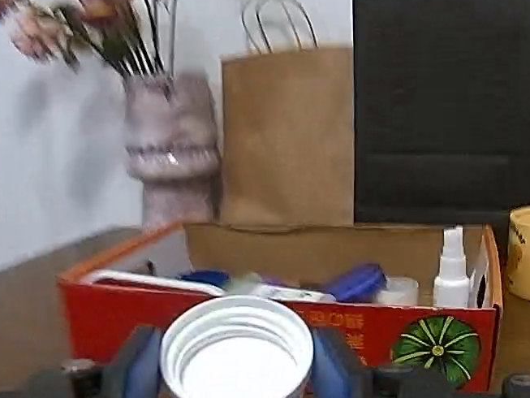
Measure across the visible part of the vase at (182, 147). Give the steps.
Physical span ≈ 12.9 cm
Edges: (126, 152), (217, 145)
Span in pixels = √((217 - 126)² + (152 - 145)²) = 91 px
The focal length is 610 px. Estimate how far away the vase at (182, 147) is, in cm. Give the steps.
Depth = focal length × physical span / span in pixels = 610 × 12.9 / 91 = 86.5 cm
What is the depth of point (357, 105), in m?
0.710
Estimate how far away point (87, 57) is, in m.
1.001
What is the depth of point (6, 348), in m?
0.503
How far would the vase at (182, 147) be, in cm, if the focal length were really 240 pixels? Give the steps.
Depth = focal length × physical span / span in pixels = 240 × 12.9 / 91 = 34.0 cm
